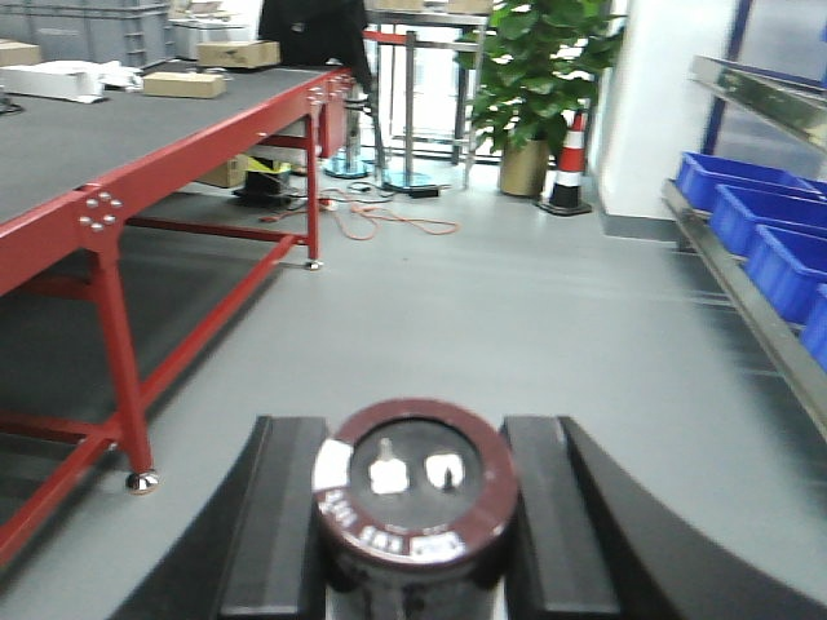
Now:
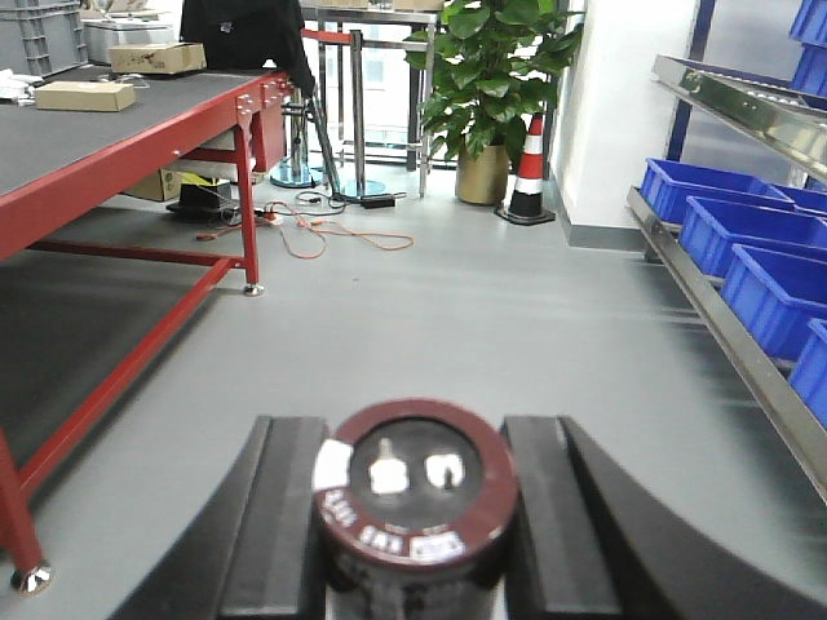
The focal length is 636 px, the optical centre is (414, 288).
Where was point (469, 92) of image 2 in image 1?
[514, 90]
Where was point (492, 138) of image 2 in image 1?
[535, 133]
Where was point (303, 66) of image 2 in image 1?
[363, 64]
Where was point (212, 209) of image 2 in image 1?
[273, 195]
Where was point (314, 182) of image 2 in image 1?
[366, 173]
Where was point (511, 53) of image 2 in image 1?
[554, 54]
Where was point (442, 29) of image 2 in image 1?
[491, 31]
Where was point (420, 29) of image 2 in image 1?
[470, 30]
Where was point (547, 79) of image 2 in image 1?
[589, 78]
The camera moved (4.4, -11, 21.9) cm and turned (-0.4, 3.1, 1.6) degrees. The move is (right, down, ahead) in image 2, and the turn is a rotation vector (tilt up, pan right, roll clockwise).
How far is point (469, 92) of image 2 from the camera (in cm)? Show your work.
Match in image 1: (514, 90)
Lens distortion: small
With the camera's turn undone = (514, 90) rotated by (0.4, -3.1, -1.6) degrees = (474, 84)
Shift in y = 84 - 92 = -8 px, too small to triangulate
Depth ~ 308.7 cm
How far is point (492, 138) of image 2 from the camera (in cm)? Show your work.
Match in image 1: (535, 133)
Lens distortion: small
With the camera's turn undone = (535, 133) rotated by (0.4, -3.1, -1.6) degrees = (495, 127)
Shift in y = 127 - 138 = -11 px
Pixels from centre = 127 - 288 = -161 px
Depth = (focal length * move down - pixels from centre * move ahead) / shift = (636 * (-11) - (-161) * 21.9) / (-11) = (-6996 - (-3525.9)) / (-11) = -3470.1 / (-11) = 315.5 cm
